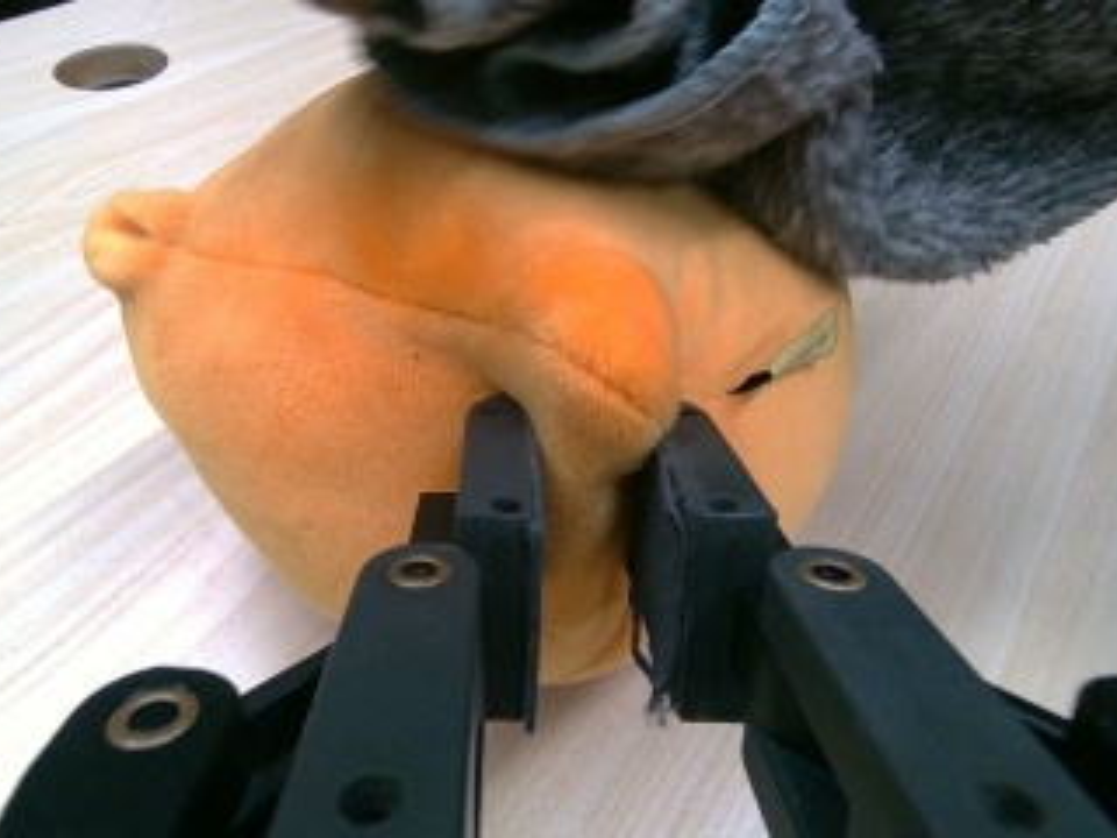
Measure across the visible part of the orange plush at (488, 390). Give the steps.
True size ~ 14.0 cm
Endpoints: (87, 254), (814, 502)
Size in pixels = sqrt((814 - 87)**2 + (502 - 254)**2) = 768 px
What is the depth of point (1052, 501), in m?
0.201
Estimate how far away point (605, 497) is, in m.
0.096
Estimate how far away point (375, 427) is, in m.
0.107
